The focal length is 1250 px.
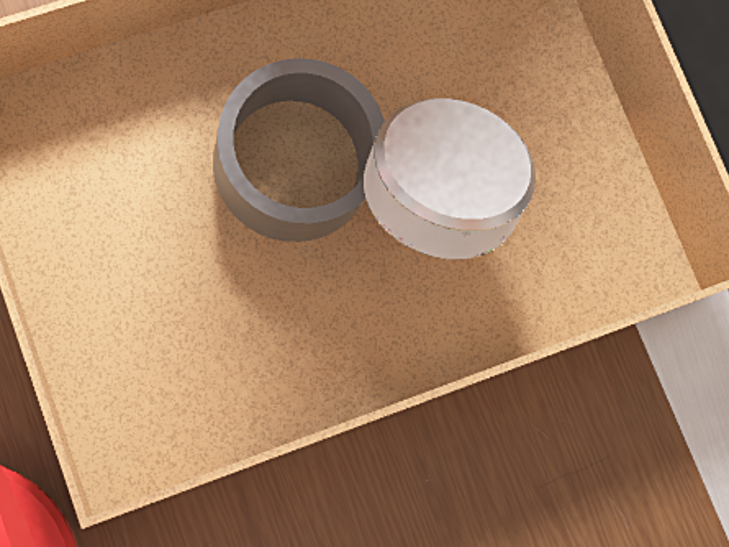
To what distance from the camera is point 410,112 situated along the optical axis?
0.652 metres

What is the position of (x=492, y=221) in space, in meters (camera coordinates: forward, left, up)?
(0.627, -0.063, 0.026)

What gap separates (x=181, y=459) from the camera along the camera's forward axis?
2.223 feet

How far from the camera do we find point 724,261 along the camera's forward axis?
711 millimetres

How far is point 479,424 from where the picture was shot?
71.3 centimetres

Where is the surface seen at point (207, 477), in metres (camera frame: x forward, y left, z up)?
(0.608, 0.077, -0.100)

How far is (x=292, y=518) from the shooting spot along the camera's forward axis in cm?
68.5

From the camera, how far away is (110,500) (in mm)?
667

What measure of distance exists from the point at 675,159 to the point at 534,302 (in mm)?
112

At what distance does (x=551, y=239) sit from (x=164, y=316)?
22.9 centimetres

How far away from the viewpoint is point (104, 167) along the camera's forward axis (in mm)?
700

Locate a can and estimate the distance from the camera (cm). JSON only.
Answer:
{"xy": [448, 179], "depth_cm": 63.3}

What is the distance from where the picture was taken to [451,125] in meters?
0.653
